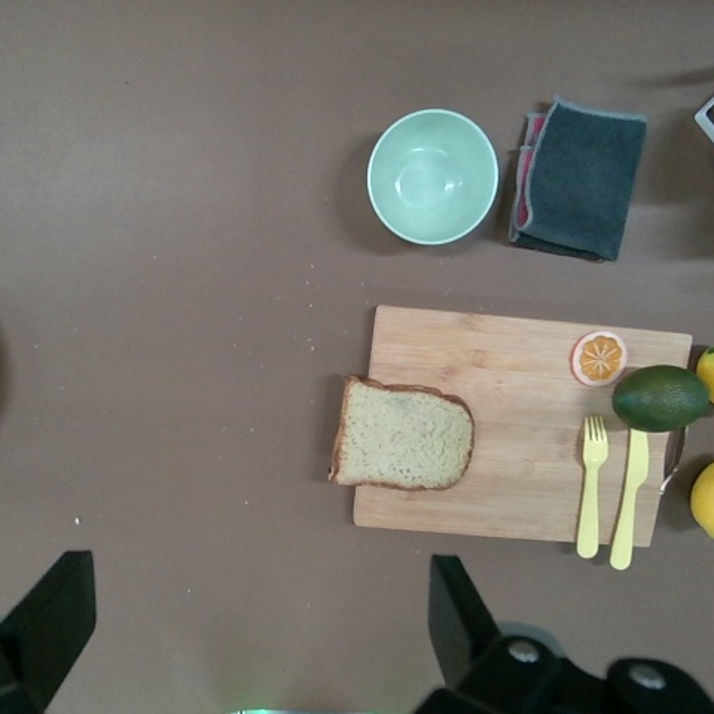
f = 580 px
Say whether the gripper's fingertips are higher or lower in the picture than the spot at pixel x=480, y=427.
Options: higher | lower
lower
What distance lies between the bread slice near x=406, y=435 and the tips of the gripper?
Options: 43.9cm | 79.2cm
43.9cm
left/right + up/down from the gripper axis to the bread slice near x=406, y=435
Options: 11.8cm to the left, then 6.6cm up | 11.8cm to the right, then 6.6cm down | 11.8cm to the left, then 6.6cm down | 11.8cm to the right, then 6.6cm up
11.8cm to the right, then 6.6cm down
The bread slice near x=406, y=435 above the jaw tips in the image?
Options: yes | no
yes
